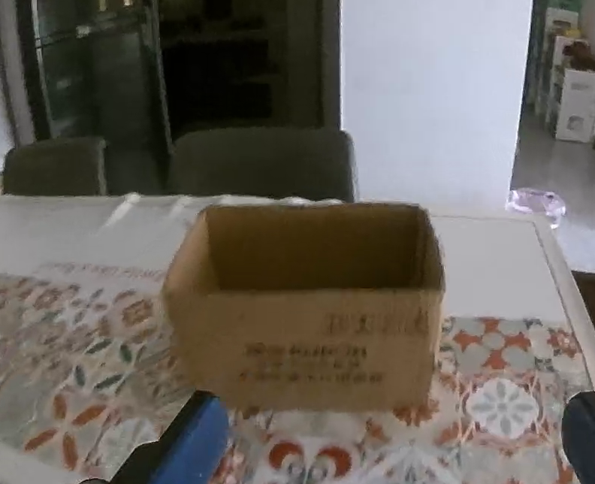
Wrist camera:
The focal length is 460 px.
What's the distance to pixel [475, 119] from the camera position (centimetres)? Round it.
140
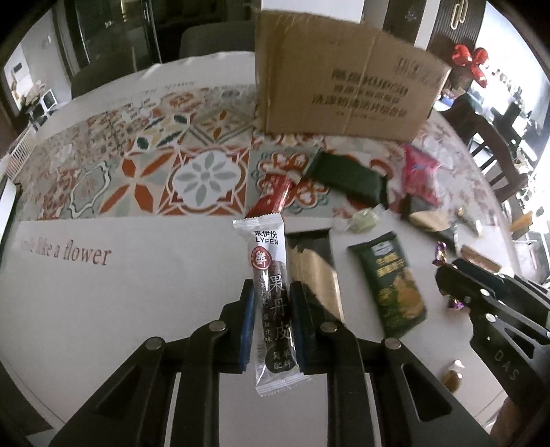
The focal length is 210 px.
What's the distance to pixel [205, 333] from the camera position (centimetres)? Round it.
7
